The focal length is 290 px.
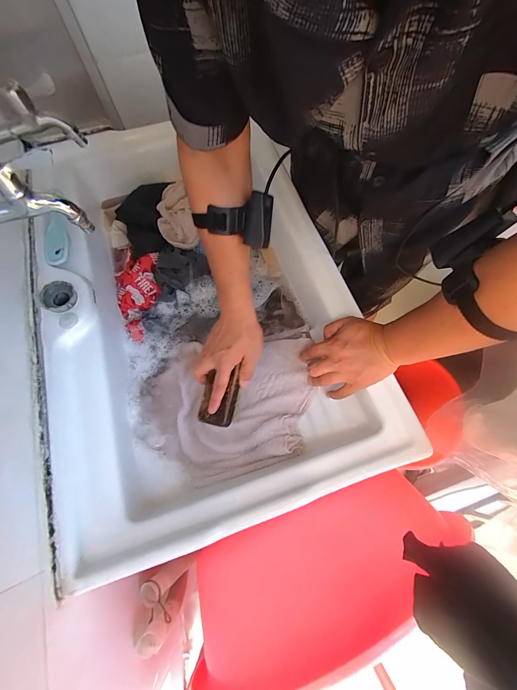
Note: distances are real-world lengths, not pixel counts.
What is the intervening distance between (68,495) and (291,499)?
295mm

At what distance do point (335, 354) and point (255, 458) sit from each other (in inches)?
8.34

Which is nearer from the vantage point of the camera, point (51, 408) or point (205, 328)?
point (51, 408)

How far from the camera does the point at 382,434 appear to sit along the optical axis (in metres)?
0.414

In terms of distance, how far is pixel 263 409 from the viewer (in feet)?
1.645

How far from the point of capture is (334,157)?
0.430m

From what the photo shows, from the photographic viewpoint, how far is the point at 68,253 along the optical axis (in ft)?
1.699

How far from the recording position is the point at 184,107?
1.008ft

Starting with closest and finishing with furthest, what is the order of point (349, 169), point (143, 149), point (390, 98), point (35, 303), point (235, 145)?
point (390, 98)
point (235, 145)
point (349, 169)
point (35, 303)
point (143, 149)

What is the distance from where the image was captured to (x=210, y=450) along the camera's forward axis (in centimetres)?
49.3

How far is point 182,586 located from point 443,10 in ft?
2.741

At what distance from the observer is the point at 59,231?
526 mm

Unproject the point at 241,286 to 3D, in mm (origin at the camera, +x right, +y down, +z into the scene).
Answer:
(-26, -88, 441)

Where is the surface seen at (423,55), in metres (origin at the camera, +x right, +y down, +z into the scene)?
(0.104, -0.183, 0.184)

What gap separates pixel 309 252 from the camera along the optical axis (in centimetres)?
54.9

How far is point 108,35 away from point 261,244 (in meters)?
0.748

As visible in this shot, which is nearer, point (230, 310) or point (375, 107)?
point (375, 107)

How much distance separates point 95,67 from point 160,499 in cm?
96.9

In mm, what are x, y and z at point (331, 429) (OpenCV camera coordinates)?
(120, 139, 477)

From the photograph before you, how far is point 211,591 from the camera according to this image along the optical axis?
503 mm

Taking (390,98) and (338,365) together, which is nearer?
(390,98)

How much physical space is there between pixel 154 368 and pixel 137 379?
3.6cm

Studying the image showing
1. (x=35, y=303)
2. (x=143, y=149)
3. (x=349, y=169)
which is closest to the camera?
(x=349, y=169)
